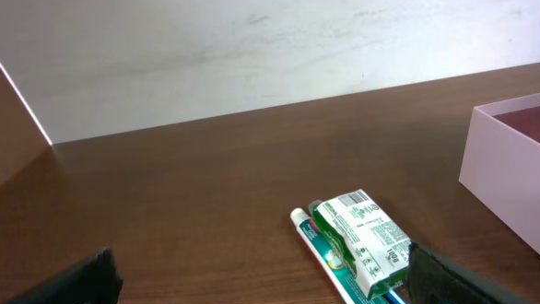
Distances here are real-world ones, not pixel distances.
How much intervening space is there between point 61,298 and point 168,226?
318mm

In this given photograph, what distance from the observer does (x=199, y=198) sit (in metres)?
0.41

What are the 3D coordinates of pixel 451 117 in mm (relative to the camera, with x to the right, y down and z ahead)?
(281, -53, 465)

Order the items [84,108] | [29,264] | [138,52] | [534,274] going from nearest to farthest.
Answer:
1. [534,274]
2. [29,264]
3. [138,52]
4. [84,108]

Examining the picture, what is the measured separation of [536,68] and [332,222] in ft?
1.86

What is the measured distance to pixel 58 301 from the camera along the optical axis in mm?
66

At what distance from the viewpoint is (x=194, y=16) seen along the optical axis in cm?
53.9

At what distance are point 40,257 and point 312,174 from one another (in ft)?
1.18

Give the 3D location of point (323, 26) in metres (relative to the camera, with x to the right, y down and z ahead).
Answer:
(0.097, -0.227, 0.545)

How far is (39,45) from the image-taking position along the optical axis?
1.858ft

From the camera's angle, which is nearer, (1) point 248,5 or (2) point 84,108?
(1) point 248,5

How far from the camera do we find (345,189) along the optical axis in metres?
0.37

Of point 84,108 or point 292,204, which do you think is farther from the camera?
point 84,108

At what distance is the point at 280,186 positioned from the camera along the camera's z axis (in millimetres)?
396

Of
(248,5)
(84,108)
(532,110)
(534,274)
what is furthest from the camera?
(84,108)

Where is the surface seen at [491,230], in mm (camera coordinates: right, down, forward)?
(209, 74, 281)

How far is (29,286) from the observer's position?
1.061ft

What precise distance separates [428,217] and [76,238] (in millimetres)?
424

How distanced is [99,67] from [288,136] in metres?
0.41

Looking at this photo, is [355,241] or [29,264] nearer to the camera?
[355,241]

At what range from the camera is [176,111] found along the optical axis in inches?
24.99

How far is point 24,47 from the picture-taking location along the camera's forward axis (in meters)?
0.57

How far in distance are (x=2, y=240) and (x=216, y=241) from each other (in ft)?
1.05
